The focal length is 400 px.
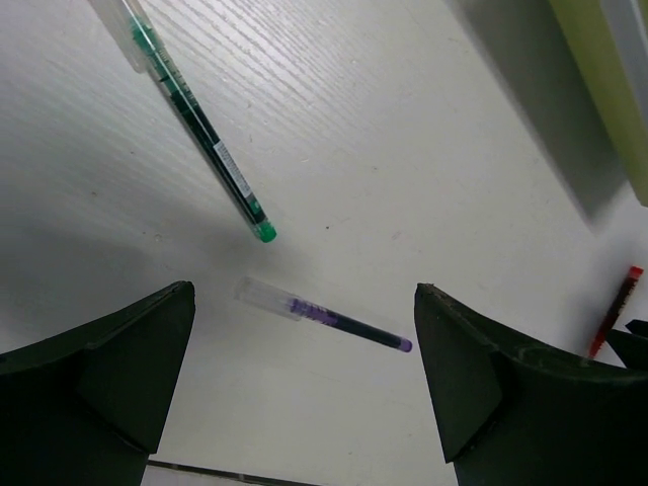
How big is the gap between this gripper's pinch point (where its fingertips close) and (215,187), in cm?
8.0

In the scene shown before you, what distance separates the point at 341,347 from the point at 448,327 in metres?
0.172

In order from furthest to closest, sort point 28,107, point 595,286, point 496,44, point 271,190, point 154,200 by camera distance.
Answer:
point 595,286 > point 496,44 > point 271,190 > point 154,200 > point 28,107

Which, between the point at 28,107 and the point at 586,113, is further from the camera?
the point at 586,113

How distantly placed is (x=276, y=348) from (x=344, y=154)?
0.416ft

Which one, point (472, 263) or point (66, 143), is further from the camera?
point (472, 263)

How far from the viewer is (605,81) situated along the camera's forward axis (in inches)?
8.84

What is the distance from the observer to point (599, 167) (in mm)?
314

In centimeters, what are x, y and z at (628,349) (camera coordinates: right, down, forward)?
(29.0, 9.6, 36.5)

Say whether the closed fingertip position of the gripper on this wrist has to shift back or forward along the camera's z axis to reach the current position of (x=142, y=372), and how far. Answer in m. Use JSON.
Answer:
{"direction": "back", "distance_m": 0.042}

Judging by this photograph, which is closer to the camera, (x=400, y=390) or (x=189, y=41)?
(x=189, y=41)

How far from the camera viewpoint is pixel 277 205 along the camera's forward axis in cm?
21.5

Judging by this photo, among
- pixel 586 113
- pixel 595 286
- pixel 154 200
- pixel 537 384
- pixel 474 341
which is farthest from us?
pixel 595 286

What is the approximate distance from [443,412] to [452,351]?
2.1 cm

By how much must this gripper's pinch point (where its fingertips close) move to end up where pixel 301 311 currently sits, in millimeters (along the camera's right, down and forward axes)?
(-4, 22, 90)

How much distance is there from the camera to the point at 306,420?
0.288 m

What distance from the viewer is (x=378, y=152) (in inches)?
8.96

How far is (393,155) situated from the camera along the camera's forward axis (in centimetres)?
23.2

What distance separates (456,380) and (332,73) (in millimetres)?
158

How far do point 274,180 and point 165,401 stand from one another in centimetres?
12.1

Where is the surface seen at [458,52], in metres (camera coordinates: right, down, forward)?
(0.080, -0.110, 0.224)

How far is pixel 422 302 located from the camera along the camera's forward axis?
13.9cm

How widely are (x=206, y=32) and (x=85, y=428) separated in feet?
0.517

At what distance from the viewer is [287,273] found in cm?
23.4

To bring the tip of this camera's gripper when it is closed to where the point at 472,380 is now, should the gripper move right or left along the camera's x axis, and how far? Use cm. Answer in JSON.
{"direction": "right", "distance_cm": 4.2}

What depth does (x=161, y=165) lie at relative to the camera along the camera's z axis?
0.603 ft

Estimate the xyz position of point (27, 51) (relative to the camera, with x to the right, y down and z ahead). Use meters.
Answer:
(-0.110, -0.074, 0.149)
